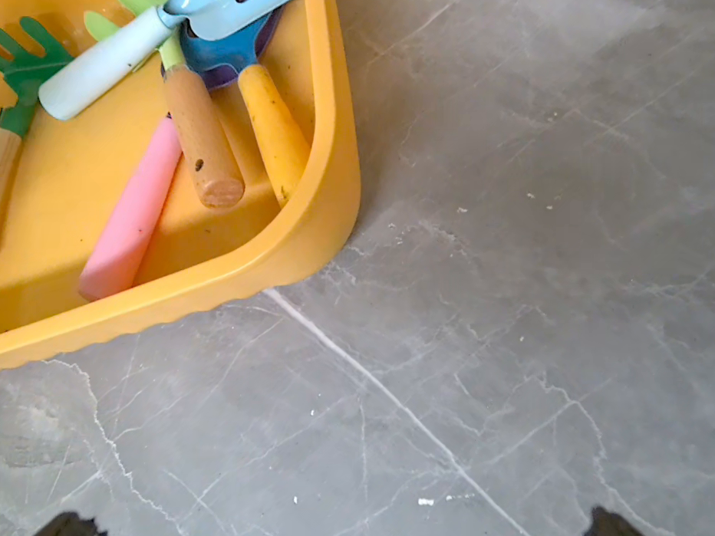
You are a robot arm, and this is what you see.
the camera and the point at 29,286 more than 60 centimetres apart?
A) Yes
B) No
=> B
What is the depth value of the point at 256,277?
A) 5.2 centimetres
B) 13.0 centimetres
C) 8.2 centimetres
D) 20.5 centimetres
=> D
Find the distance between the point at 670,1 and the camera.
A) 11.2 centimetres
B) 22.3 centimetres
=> B
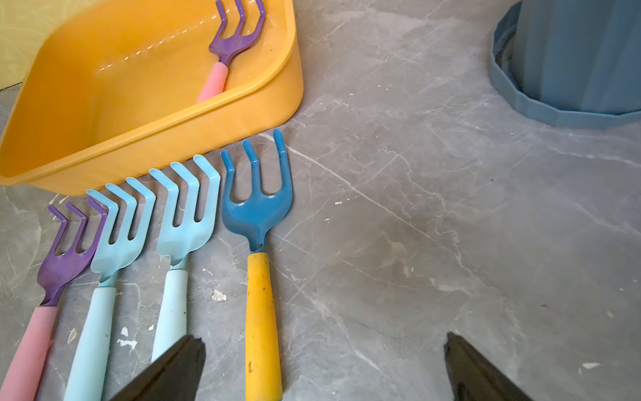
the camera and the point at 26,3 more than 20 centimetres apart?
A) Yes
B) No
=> A
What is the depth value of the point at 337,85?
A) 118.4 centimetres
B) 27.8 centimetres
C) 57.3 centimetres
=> B
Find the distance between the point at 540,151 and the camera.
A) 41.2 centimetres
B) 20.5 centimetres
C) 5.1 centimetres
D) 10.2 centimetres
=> B
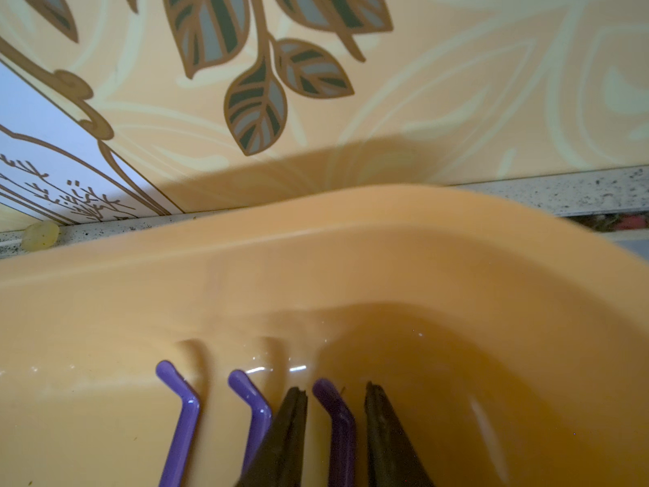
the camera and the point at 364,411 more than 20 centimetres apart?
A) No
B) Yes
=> A
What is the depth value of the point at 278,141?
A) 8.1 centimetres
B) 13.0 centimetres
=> B
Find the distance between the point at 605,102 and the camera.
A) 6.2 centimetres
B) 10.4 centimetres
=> B
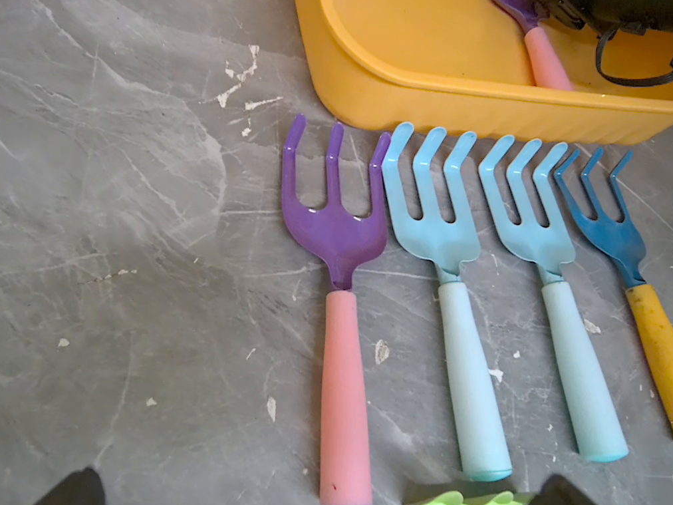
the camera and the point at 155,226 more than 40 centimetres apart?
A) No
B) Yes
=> A
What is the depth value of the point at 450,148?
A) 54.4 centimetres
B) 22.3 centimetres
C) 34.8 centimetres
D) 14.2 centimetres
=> C
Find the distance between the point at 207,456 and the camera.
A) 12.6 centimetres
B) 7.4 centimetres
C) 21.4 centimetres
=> C
